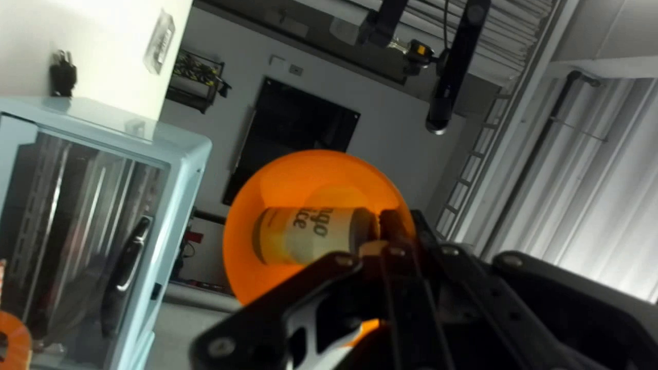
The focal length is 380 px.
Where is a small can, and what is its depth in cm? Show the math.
Pixel: (298, 233)
Opposite edges: (253, 236), (376, 236)
Apparent span = 376 - 253 = 123 px
Physical span: about 5.8 cm
Depth = focal length * physical span / apparent span = 380 * 5.8 / 123 = 17.9 cm
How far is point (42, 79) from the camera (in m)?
0.451
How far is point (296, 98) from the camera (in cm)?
386.3
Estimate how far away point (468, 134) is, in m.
3.160
